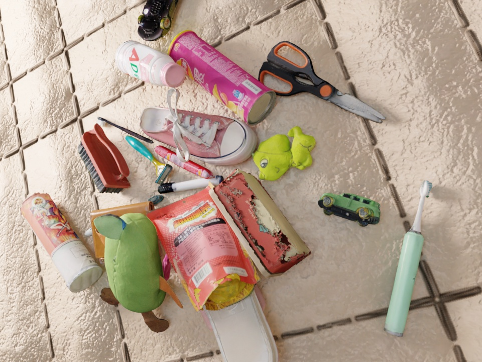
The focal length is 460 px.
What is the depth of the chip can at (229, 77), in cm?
81.3
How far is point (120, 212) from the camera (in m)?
0.849
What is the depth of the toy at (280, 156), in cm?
75.9
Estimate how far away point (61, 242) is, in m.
0.888
